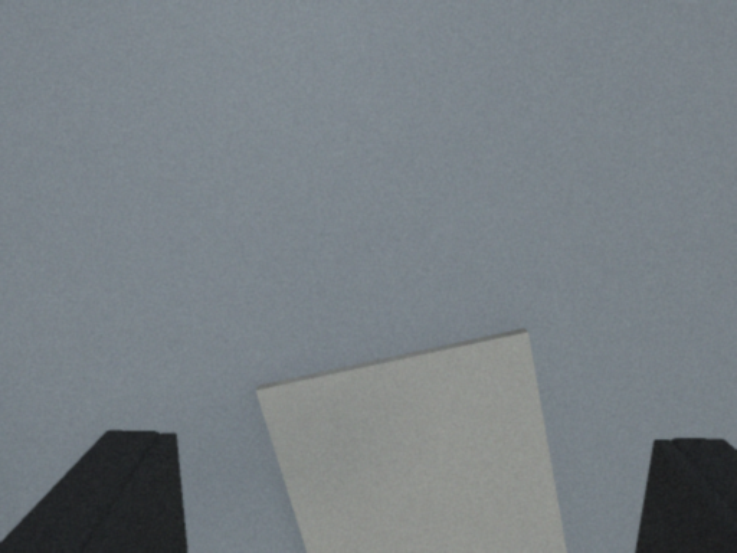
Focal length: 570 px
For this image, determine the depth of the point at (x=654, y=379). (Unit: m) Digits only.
0.130
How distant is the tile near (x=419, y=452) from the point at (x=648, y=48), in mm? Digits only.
97
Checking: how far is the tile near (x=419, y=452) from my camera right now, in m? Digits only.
0.133
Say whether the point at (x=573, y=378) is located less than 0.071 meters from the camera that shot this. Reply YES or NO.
NO.
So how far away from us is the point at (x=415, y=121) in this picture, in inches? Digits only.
4.6
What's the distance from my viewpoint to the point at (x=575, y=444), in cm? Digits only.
13.5
